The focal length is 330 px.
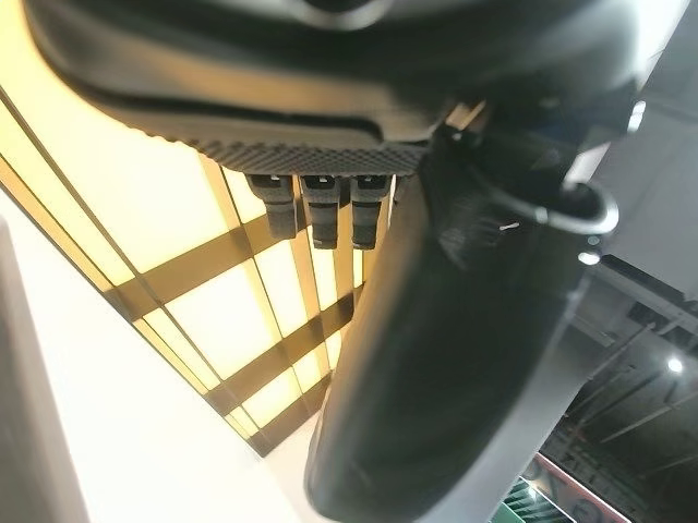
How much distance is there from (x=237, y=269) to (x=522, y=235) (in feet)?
2.956

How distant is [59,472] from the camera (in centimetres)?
22.9

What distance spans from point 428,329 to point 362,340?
0.015m

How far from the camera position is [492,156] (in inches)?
2.12

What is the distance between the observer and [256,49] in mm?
45

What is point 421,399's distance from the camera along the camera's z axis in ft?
0.220

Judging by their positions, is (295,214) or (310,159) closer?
(310,159)

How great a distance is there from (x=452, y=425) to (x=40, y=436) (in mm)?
318

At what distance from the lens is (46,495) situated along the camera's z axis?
216mm

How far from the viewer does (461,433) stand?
2.78 inches

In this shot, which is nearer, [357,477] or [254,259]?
[357,477]

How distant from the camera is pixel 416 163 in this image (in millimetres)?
63

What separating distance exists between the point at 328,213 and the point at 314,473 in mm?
87

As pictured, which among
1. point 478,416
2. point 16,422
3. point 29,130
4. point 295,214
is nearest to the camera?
point 478,416

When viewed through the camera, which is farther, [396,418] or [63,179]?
[63,179]

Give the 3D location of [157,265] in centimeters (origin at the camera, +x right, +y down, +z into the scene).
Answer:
(-44.0, -2.8, 71.6)

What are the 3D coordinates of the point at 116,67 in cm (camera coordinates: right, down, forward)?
(-3.5, -3.0, 4.7)

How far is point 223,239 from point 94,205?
26.0 cm

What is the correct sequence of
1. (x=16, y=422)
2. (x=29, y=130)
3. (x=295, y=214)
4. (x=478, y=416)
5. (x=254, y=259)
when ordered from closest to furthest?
(x=478, y=416)
(x=295, y=214)
(x=16, y=422)
(x=29, y=130)
(x=254, y=259)

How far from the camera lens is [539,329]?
60mm

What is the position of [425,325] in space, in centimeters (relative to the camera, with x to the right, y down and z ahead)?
(1.1, 0.9, 6.1)

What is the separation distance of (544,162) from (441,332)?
1.31 inches

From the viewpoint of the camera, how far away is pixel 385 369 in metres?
0.066
